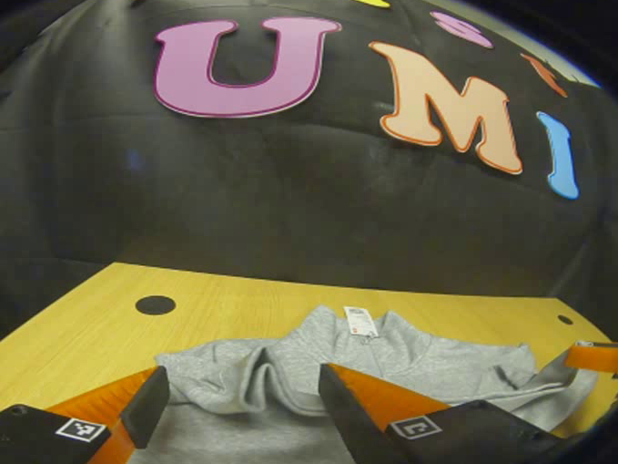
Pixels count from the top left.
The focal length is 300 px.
(1) How far is the point at [49, 279] located from the point at [466, 419]? Report lengths in centimetres. Just the number.
Solution: 69.6
(2) how far away is the point at [466, 419] from the camera in this shot
Report lengths in centimetres. Just the number.
Solution: 6.9
(3) Estimate depth: the point at [392, 201]. Report lengths in centimetres. Just the number.
Solution: 52.0
(4) The point at [387, 131] is less than 40 cm from camera, true? Return a boolean.
Solution: False
